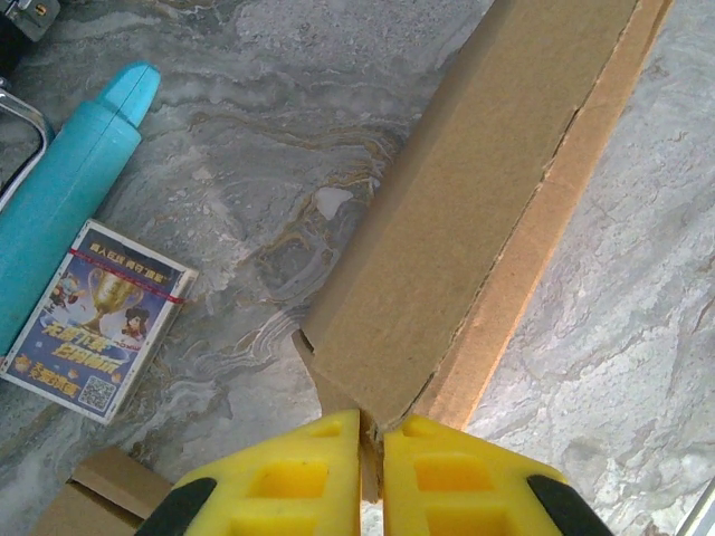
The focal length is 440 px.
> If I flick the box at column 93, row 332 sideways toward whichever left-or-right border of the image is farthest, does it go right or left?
right
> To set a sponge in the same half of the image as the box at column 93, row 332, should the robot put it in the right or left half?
left
